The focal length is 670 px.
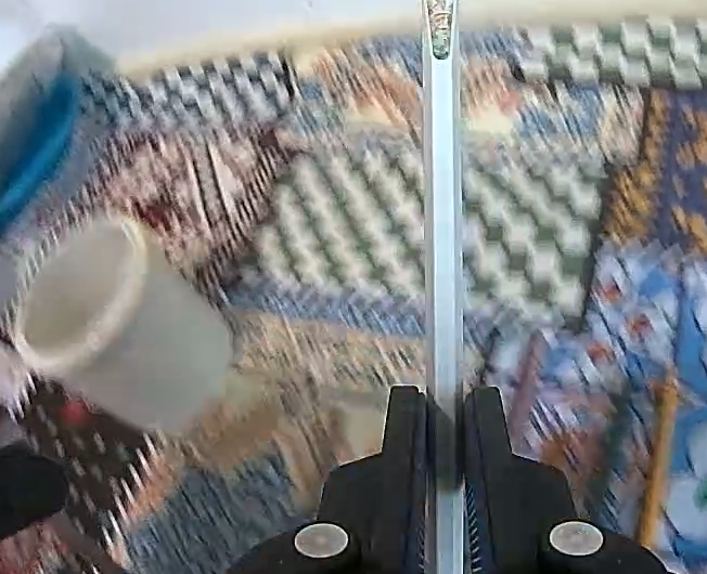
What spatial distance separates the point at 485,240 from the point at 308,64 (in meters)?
0.202

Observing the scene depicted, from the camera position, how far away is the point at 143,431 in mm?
370

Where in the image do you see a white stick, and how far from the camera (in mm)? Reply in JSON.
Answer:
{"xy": [442, 221], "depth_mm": 134}

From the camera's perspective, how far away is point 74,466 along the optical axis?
378mm

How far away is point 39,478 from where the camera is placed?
169 mm

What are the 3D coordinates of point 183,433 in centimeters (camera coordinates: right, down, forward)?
(-9.4, 8.1, 35.6)

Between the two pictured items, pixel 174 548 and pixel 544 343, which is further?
pixel 174 548

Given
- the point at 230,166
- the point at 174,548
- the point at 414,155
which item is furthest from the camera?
the point at 230,166

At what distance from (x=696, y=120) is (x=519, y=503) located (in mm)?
311

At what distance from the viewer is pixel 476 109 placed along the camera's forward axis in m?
0.389

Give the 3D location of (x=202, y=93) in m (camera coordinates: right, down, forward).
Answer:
(-0.127, -0.156, 0.526)

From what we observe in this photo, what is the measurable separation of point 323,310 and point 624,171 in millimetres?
177

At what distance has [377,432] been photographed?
1.011ft

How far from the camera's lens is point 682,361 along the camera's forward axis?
0.261 metres

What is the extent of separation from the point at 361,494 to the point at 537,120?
32.4 centimetres

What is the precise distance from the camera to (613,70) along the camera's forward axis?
344mm

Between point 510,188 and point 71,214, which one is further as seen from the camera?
point 71,214

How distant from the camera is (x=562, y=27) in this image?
36.6 centimetres
